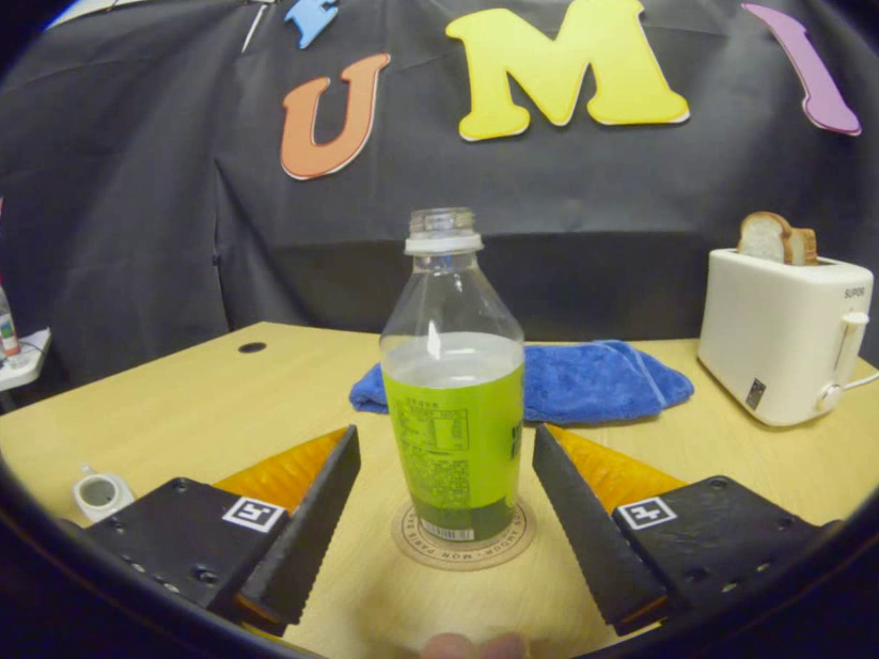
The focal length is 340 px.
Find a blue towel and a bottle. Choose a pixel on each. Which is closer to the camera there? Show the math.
Blue towel: at (595, 382), depth ~ 33.3 cm
Bottle: at (452, 350), depth ~ 12.4 cm
Comparison: 12.4 < 33.3
Answer: bottle
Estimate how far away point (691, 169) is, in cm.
34.7
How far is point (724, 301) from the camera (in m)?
0.289
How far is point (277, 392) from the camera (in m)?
0.397
